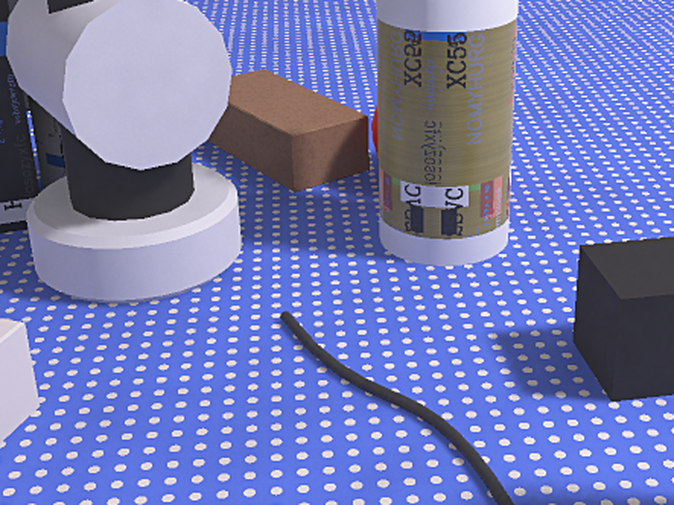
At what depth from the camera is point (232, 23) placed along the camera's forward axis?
38.10 inches

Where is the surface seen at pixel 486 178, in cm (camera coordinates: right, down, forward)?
(7.3, -3.6, 52.0)

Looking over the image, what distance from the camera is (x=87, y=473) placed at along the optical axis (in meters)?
0.40

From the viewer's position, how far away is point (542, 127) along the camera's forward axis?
0.71 metres

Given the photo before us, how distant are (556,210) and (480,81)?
12.4cm

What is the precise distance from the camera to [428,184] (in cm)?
51.9

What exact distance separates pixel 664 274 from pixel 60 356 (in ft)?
0.85

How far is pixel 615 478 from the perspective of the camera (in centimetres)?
38.6

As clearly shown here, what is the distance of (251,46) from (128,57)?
443 mm

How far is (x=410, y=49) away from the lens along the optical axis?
0.49 m

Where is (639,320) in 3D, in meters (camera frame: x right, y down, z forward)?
(0.117, 0.026, 0.412)

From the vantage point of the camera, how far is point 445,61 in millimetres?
489

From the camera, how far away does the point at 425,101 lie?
1.641 ft

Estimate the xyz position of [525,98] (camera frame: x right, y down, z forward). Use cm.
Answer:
(13.5, -11.1, 76.3)

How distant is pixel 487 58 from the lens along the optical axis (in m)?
0.49
